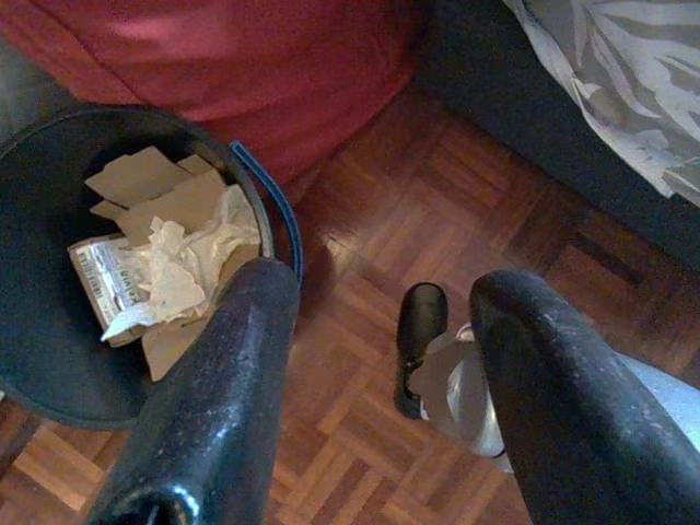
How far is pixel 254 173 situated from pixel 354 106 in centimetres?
18.7

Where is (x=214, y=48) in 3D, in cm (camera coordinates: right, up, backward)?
(-10.8, 17.0, -34.8)

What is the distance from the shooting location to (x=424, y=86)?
0.62 meters

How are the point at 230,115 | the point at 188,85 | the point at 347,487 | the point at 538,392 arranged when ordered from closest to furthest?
1. the point at 538,392
2. the point at 188,85
3. the point at 230,115
4. the point at 347,487

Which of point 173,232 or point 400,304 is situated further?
point 400,304

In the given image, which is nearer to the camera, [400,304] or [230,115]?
[230,115]

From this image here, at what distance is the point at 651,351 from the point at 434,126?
0.47 metres

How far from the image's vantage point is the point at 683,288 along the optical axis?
664 millimetres

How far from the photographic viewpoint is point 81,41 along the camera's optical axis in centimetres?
29.6

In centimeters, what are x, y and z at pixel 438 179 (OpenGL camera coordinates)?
(13.3, 12.8, -67.6)

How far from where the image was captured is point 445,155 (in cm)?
67.7

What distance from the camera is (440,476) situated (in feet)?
2.15

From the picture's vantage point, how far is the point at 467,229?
2.204ft

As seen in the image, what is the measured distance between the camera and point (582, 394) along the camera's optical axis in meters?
0.06

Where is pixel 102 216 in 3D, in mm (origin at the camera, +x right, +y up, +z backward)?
(-279, 53, -492)

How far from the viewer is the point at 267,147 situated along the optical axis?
515 mm

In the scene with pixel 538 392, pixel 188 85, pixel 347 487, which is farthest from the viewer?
pixel 347 487

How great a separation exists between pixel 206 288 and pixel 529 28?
1.375 ft

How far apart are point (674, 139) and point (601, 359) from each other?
44.9 cm

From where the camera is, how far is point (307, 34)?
404 mm

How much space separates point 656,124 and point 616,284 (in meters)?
0.33

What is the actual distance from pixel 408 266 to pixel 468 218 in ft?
0.39

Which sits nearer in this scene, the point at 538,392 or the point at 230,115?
the point at 538,392
